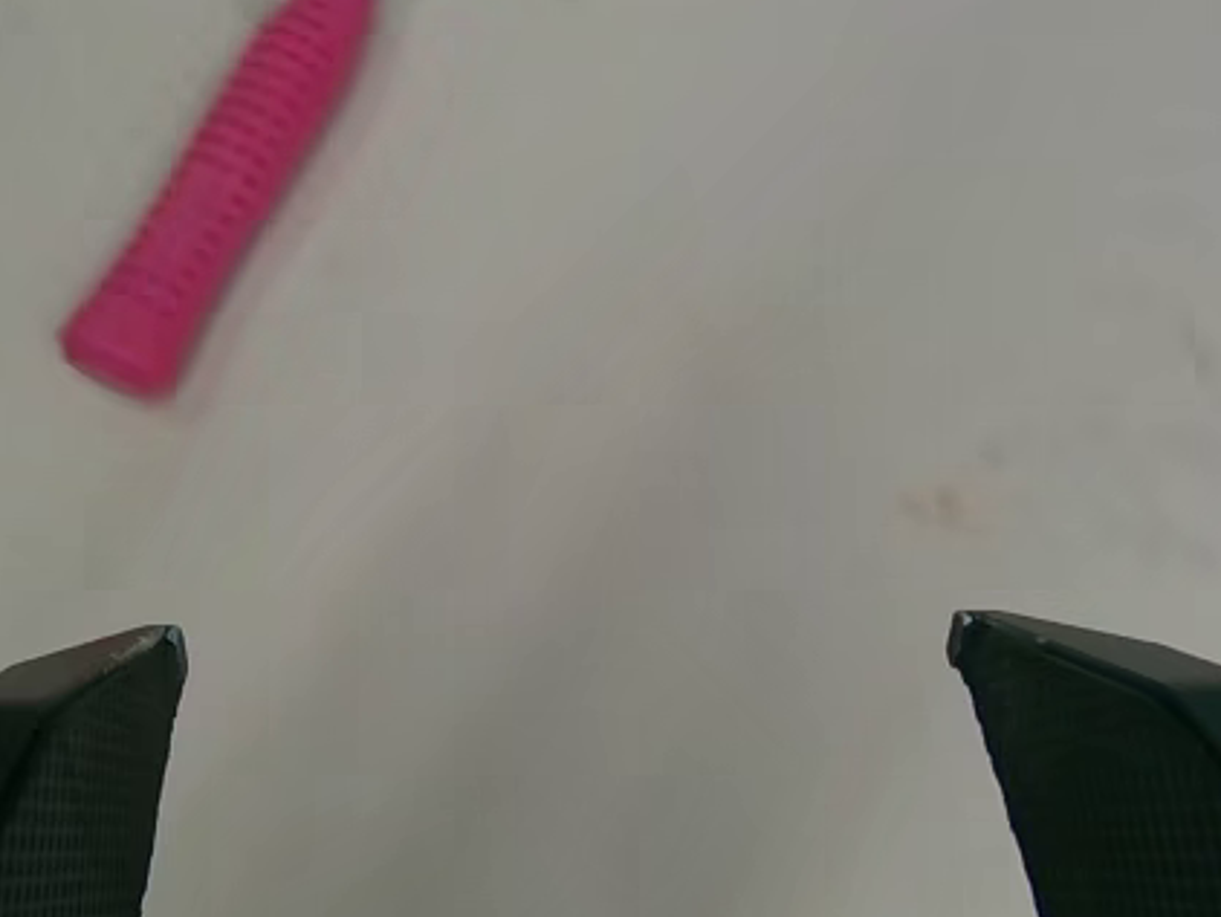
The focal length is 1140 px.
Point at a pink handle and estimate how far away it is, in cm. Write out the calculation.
Location: (137, 328)
Edges: (188, 148), (276, 205)
Size in pixels = √((276 − 188)² + (205 − 148)²) = 105 px
Physical size ≈ 2.0 cm
Distance from the camera = focal length × physical size / size in pixels = 1140 × 2.0 / 105 = 21.7 cm
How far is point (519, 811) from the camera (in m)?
0.213
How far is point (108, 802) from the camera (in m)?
0.081
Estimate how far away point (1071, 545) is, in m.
0.231
